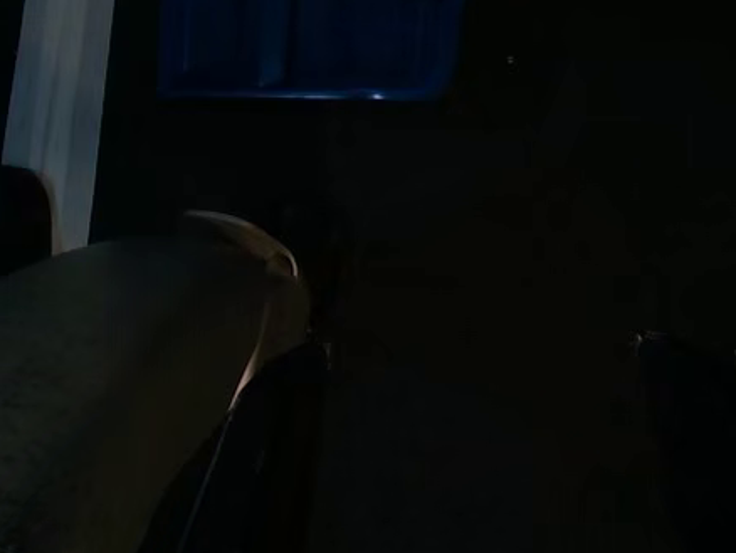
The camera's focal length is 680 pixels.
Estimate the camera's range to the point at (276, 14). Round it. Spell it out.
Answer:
Fifty-four centimetres.
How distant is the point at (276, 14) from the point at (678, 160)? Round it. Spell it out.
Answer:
Thirty-five centimetres.
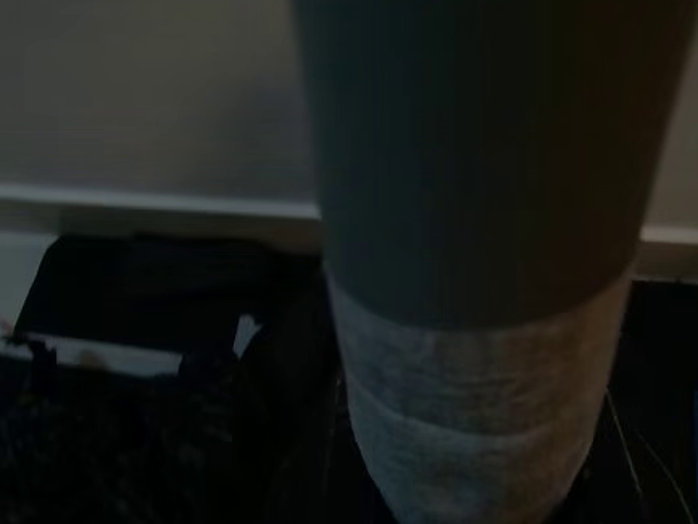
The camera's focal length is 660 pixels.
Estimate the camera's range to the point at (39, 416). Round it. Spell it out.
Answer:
Seventy centimetres.
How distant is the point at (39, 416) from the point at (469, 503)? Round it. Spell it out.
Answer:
Seventy-three centimetres.
